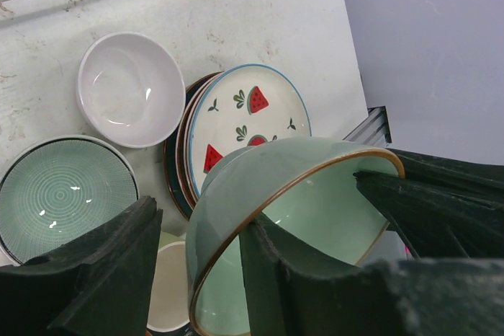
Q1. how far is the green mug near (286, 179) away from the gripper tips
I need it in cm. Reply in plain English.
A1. The distance from the fingertips to the green mug near (286, 179) is 5.4cm.

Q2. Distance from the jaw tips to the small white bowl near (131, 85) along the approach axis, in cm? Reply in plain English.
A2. Depth-wise, along the approach, the small white bowl lies in front of the fingers by 20.3cm.

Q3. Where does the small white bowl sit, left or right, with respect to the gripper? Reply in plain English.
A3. For alignment with the small white bowl, the direction of travel is left.

